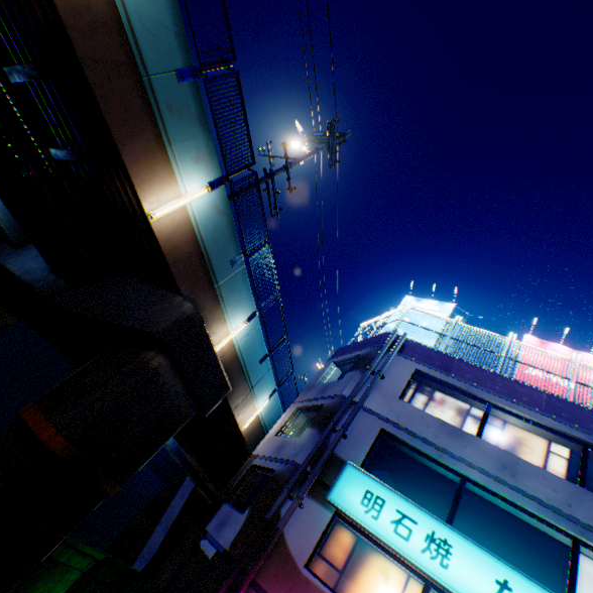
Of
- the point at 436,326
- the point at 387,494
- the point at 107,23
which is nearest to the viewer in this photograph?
the point at 107,23

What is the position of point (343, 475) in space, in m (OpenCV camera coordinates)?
(1.45, 5.55, 9.80)

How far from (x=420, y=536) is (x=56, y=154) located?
13958 millimetres

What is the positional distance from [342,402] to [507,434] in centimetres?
568

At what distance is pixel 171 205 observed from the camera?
836 cm

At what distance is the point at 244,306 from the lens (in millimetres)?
11906

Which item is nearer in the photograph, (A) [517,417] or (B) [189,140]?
(B) [189,140]

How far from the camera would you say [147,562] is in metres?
31.3

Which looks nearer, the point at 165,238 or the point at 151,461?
the point at 165,238

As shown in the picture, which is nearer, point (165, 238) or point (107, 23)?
point (107, 23)

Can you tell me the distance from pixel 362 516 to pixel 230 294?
781 centimetres

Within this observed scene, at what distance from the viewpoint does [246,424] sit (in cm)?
1450

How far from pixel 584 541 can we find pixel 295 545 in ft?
24.5

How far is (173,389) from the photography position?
9.36 metres

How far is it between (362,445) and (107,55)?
12.0 meters

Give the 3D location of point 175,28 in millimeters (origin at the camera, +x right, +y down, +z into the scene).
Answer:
(-2629, -5823, 7226)

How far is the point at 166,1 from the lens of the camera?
6.93 m

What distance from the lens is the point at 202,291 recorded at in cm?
1011

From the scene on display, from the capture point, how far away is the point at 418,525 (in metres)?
8.59

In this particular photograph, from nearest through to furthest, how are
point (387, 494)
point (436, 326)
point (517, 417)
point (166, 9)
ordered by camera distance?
point (166, 9)
point (387, 494)
point (517, 417)
point (436, 326)

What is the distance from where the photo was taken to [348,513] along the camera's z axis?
8.97 meters

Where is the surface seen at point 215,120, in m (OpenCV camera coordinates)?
(-2.10, -4.52, 8.47)

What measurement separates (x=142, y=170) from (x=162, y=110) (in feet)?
4.71
